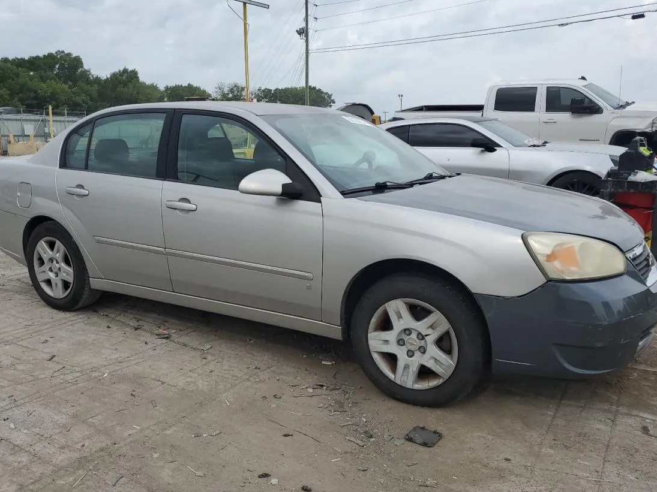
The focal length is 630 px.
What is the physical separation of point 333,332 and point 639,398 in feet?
5.63

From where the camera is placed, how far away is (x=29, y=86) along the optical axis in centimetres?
7407

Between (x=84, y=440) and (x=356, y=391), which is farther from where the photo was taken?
(x=356, y=391)

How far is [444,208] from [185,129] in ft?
6.26

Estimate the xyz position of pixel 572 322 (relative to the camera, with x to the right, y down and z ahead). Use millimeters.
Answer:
(1150, 359, 2969)

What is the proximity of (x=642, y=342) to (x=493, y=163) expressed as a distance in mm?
5134

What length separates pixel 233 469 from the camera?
2.80 m

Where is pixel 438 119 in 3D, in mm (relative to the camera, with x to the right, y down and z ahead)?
(1537, -1763, 8774)

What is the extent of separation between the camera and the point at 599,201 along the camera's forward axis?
4.06 metres

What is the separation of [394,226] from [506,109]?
9084mm

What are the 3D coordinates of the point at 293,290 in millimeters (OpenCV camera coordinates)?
(-207, 268, 3719)

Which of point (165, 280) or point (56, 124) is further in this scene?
point (56, 124)

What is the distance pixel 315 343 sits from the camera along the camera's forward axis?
4348mm

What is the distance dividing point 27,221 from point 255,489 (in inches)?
131

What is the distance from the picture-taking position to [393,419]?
326 cm

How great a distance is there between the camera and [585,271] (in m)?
3.04

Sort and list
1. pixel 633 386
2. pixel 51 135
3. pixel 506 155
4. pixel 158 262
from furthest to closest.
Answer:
1. pixel 51 135
2. pixel 506 155
3. pixel 158 262
4. pixel 633 386

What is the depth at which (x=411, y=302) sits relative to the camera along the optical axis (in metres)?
3.29

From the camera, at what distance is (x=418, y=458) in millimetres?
2896

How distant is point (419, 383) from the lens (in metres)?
3.34

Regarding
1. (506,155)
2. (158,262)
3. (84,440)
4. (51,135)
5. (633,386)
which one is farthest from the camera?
(51,135)

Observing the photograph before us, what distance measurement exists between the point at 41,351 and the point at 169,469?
6.07 feet
